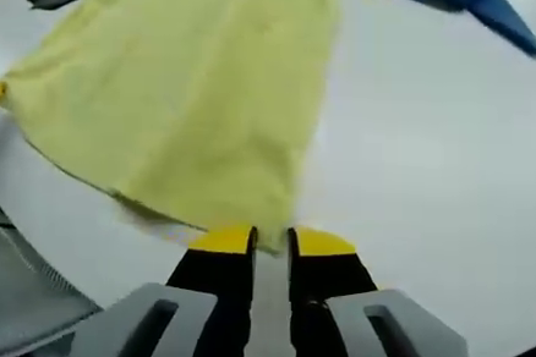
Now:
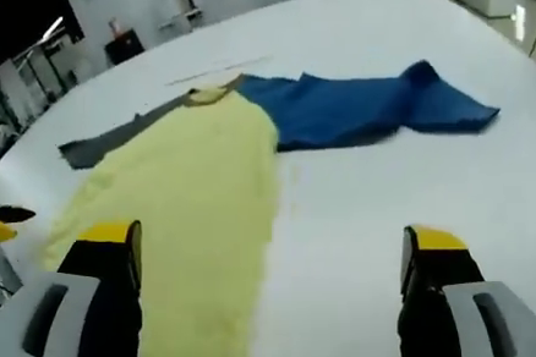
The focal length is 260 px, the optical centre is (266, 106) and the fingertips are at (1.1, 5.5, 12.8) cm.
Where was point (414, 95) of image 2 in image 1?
out of view
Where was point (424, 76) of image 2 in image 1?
out of view
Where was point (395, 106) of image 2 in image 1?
out of view
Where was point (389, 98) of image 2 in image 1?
out of view
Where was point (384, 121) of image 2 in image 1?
out of view
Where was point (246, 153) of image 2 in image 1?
out of view
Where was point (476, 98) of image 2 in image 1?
[529, 28]
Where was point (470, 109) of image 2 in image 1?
[526, 32]
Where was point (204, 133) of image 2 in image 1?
out of view
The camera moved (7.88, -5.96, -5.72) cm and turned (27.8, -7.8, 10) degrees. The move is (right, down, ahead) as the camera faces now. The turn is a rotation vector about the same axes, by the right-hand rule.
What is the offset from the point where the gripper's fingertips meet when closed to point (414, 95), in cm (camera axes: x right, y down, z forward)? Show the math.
In image 1: out of view, so can't triangulate
Depth by eye ≈ 26.2 cm
Right of the camera ≈ 16.8 cm
Down from the camera ≈ -1.3 cm
Offset = (right, down, depth) - fingertips = (16.8, -1.3, 26.2) - (1.1, 5.5, 12.8) = (15.7, -6.8, 13.4) cm
Between the fingers? no
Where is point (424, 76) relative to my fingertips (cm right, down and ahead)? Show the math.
In image 1: out of view, so can't triangulate
Depth by eye ≈ 27.7 cm
Right of the camera ≈ 19.4 cm
Down from the camera ≈ -3.8 cm
Offset = (right, down, depth) - fingertips = (19.4, -3.8, 27.7) - (1.1, 5.5, 12.8) = (18.3, -9.3, 14.9) cm
Between the fingers? no
